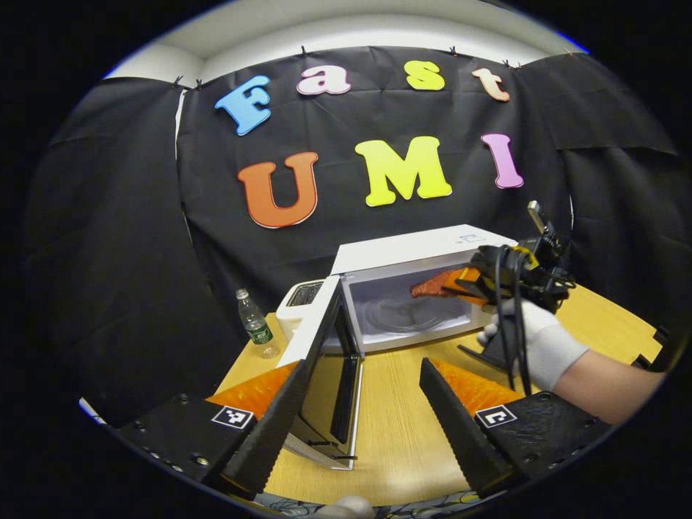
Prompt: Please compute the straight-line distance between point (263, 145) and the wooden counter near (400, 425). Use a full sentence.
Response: The 3D distance between point (263, 145) and the wooden counter near (400, 425) comes to 99.5 cm.

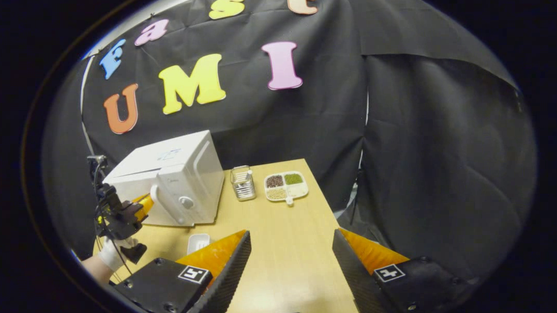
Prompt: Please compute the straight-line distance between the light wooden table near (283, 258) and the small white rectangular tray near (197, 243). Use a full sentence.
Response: The 3D distance between the light wooden table near (283, 258) and the small white rectangular tray near (197, 243) comes to 25.7 cm.

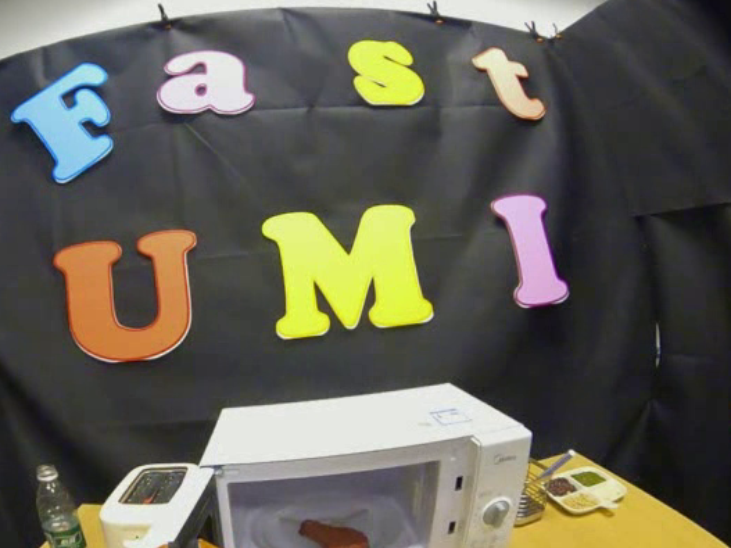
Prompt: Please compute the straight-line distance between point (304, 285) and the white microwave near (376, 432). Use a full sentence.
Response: The 3D distance between point (304, 285) and the white microwave near (376, 432) comes to 46.2 cm.

